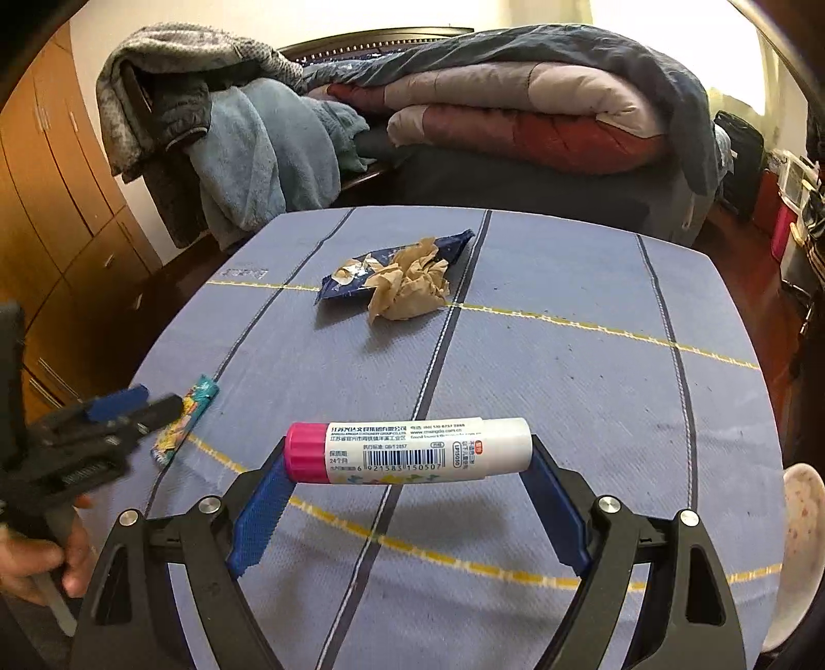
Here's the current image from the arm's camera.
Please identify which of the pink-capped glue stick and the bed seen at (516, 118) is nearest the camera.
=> pink-capped glue stick
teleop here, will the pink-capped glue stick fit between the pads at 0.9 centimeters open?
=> No
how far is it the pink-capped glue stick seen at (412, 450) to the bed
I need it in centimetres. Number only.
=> 49
